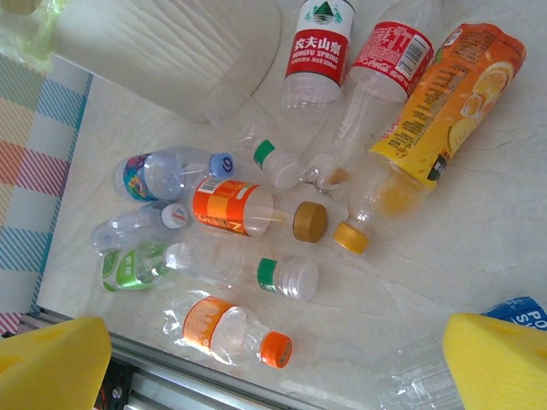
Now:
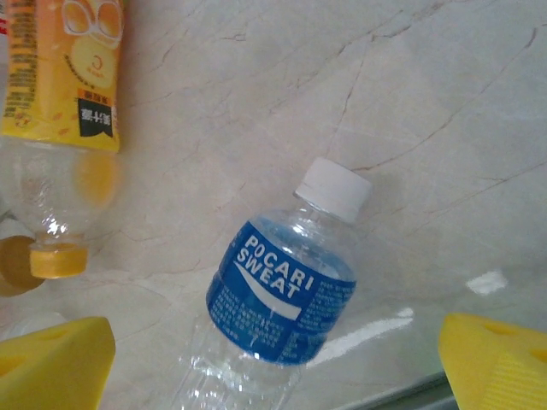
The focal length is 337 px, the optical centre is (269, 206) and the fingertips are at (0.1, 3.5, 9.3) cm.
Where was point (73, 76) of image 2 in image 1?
[445, 140]
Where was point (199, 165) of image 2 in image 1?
[483, 233]
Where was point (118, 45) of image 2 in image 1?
[476, 126]
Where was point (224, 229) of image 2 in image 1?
[476, 287]
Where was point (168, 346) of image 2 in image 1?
[378, 335]
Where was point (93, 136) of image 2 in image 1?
[431, 180]
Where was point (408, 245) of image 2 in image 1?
out of view
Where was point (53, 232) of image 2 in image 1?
[358, 219]
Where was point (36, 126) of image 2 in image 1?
[407, 161]
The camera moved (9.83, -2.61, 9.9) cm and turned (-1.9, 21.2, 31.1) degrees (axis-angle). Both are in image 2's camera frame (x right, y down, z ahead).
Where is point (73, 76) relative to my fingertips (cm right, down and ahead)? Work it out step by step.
Match in image 1: (445, 140)
Lens distortion: small
Corrected for the turn = (445, 140) rotated by (1.9, -21.2, -31.1) degrees = (258, 91)
Shift in x = 258 − 73 = 185 px
Pixels from centre = 258 − 269 = -11 px
Depth = (focal length × move right − pixels from centre × move ahead) ÷ shift = (337 × 9.83 − (-11) × 9.9) ÷ 185 = (3312.71 − (-108.9)) ÷ 185 = 3421.61 ÷ 185 = 18.5 cm
Right of the camera ≈ -10.9 cm
Down from the camera ≈ -7.2 cm
Offset = (right, down, depth) − fingertips = (-10.9, -7.2, 18.5) − (0.1, 3.5, 9.3) = (-11.0, -10.7, 9.2) cm
Between the fingers? no
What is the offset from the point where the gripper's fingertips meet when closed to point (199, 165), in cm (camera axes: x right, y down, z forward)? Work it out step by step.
Match in image 1: (483, 233)
Lens distortion: small
Corrected for the turn = (483, 233) rotated by (1.9, -21.2, -31.1) degrees = (324, 151)
Shift in x = 324 − 199 = 125 px
Pixels from centre = 324 − 269 = 55 px
Depth = (focal length × move right − pixels from centre × move ahead) ÷ shift = (337 × 9.83 − 55 × 9.9) ÷ 125 = (3312.71 − 544.5) ÷ 125 = 2768.21 ÷ 125 = 22.1 cm
Right of the camera = (x − centre x) × depth ÷ focal length = (199 − 269) × 22.1 ÷ 337 = -4.6 cm
Down from the camera = (y − centre y) × depth ÷ focal length = (165 − 206) × 22.1 ÷ 337 = -2.7 cm
Offset = (right, down, depth) − fingertips = (-4.6, -2.7, 22.1) − (0.1, 3.5, 9.3) = (-4.7, -6.2, 12.8) cm
Between the fingers? no
